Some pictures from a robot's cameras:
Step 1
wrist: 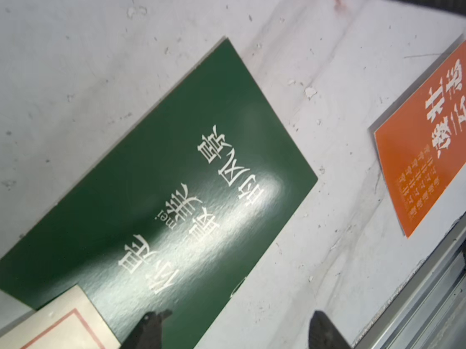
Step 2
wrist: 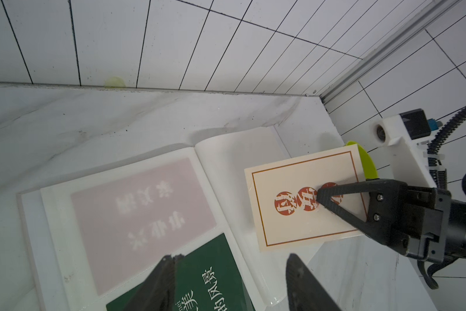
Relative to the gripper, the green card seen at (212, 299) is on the left.
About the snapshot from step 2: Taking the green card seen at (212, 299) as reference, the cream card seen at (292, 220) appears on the right side in the photo.
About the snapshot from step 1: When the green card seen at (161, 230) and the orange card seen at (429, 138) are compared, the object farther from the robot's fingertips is the orange card.
